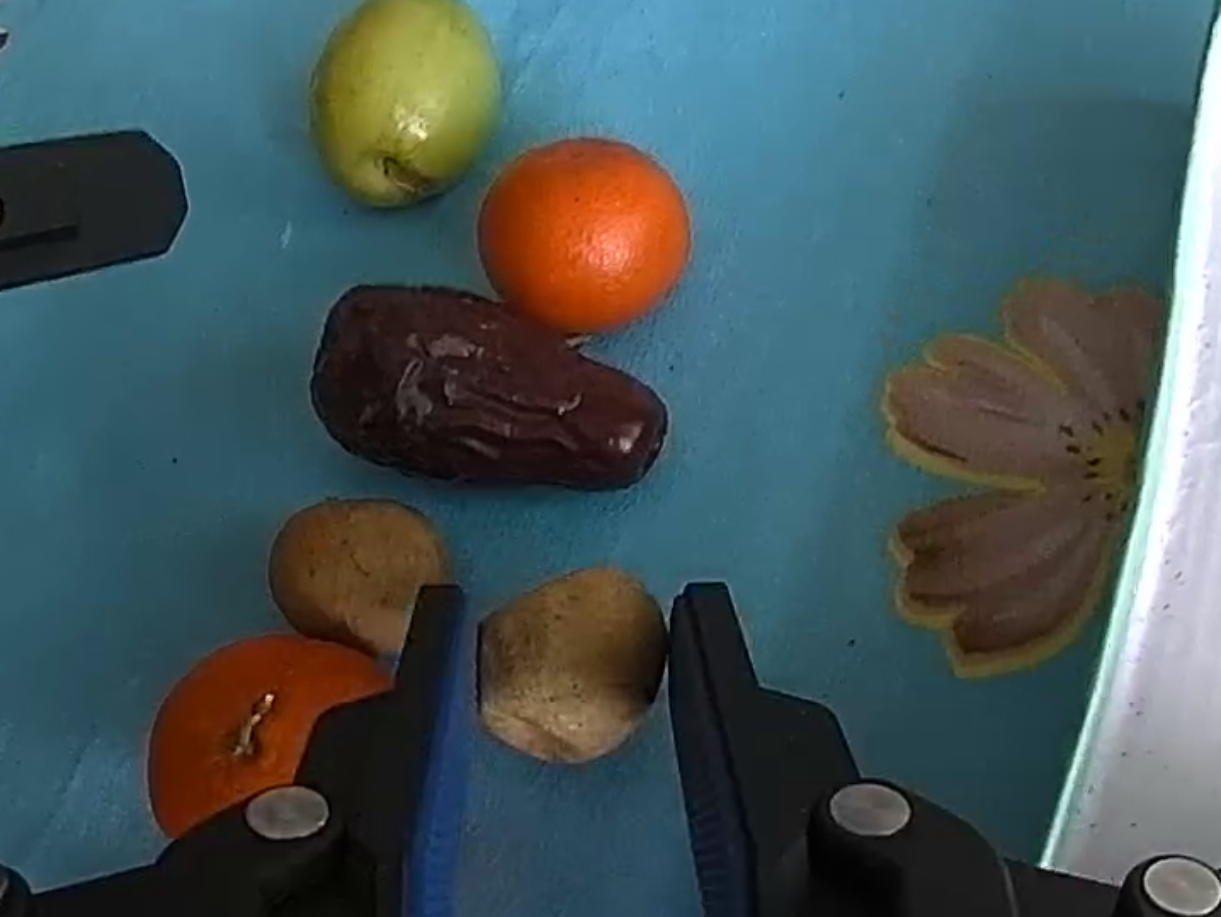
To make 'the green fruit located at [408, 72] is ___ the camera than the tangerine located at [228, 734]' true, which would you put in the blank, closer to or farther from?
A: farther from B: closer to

A

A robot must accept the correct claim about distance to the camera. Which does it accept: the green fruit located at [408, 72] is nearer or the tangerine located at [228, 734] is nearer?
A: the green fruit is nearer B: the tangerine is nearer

B

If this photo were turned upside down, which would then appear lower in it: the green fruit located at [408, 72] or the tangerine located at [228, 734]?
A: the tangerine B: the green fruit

B

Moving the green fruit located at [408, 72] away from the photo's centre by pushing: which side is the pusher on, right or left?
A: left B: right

B

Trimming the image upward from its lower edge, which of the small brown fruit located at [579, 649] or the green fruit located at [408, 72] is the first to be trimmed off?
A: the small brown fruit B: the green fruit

A

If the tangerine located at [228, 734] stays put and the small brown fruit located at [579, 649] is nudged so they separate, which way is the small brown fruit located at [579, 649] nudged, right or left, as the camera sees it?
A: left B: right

B

